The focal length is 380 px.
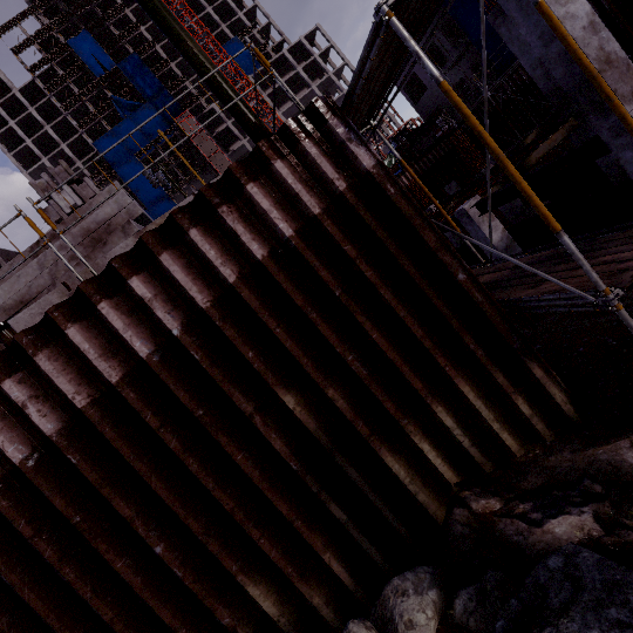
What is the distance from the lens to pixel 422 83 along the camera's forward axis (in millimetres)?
40954

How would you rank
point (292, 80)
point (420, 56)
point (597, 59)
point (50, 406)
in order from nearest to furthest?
point (420, 56) < point (50, 406) < point (597, 59) < point (292, 80)

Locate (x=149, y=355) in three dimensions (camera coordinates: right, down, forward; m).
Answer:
(-2.19, 0.51, 4.81)

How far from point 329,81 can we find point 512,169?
77.9m

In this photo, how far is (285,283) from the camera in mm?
5113

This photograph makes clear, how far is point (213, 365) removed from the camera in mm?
4951

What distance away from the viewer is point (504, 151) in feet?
89.3

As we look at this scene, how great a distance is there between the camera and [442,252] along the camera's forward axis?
5.48 m

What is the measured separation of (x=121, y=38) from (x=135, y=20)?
445cm

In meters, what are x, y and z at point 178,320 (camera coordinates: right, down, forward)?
(-1.84, 0.06, 4.92)

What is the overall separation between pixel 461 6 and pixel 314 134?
1240 inches

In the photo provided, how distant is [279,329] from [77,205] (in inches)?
225

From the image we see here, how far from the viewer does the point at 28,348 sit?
4.58 metres

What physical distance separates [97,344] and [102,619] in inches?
139

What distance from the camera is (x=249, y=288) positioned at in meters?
5.06

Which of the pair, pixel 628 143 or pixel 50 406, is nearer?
pixel 50 406

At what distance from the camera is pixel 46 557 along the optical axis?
4559 millimetres

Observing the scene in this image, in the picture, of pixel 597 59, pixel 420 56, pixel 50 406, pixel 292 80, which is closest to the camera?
pixel 420 56

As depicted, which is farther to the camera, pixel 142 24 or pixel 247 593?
pixel 142 24

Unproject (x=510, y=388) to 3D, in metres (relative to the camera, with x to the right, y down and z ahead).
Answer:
(2.82, 1.06, 5.60)

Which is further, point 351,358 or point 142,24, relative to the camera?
point 142,24

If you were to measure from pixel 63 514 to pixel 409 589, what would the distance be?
4.29 metres

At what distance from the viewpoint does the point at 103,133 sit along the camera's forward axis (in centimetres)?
6811
